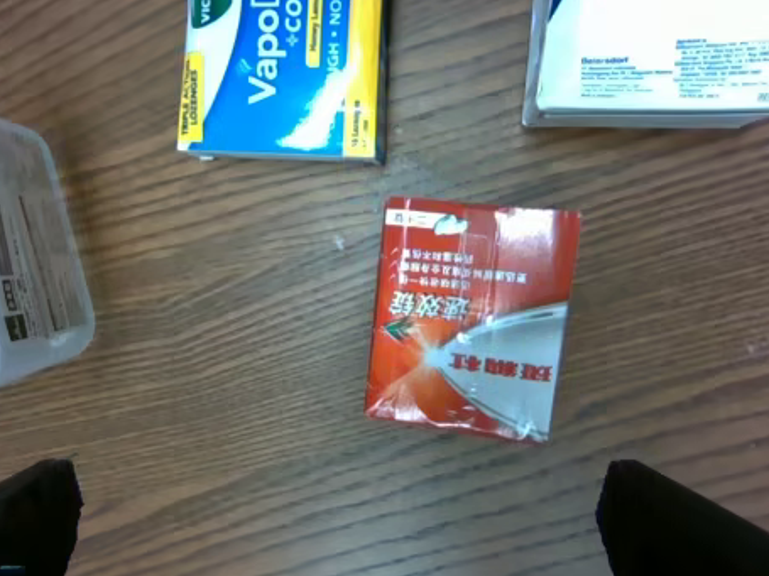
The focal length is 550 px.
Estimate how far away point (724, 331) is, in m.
0.21
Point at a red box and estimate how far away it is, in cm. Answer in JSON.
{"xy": [477, 259], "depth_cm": 20.1}
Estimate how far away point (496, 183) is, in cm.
22.5
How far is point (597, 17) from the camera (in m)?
0.18
